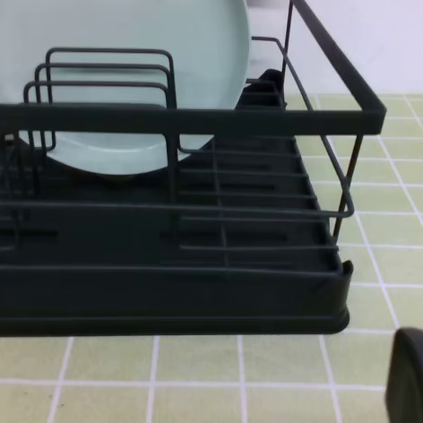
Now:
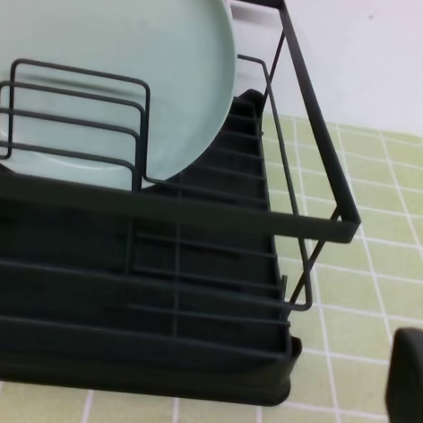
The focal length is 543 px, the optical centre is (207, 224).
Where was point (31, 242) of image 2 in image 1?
[82, 218]
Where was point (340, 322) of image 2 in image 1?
[390, 257]
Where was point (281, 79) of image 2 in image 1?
[297, 57]
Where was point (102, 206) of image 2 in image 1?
[142, 128]
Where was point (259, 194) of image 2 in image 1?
[290, 150]
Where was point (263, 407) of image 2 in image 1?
[325, 335]
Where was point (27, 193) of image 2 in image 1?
[73, 124]
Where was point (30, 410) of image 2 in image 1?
[102, 356]
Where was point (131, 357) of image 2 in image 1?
[189, 297]
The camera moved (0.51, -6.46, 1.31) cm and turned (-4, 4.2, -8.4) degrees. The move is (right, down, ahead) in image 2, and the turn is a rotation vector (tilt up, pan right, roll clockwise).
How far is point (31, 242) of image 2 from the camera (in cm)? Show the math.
Same point in image 1: (82, 218)
Lens distortion: small
With the camera's turn undone = (82, 218) rotated by (4, -4.2, 8.4) degrees = (44, 158)
Disparity in y = 158 - 242 = -84 px
Pixels from centre = 158 - 224 = -66 px
Depth = (focal length × move down - pixels from centre × move ahead) / disparity = (543 × (-6.46) - (-66) × 1.31) / (-84) = (-3507.78 - (-86.46)) / (-84) = -3421.32 / (-84) = 40.7 cm
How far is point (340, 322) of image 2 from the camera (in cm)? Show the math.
Same point in image 1: (390, 257)
Lens distortion: small
With the camera's turn undone = (390, 257) rotated by (4, -4.2, 8.4) degrees = (342, 242)
Disparity in y = 242 - 322 = -80 px
Pixels from centre = 242 - 224 = 18 px
Depth = (focal length × move down - pixels from centre × move ahead) / disparity = (543 × (-6.46) - 18 × 1.31) / (-80) = (-3507.78 - 23.58) / (-80) = -3531.36 / (-80) = 44.1 cm
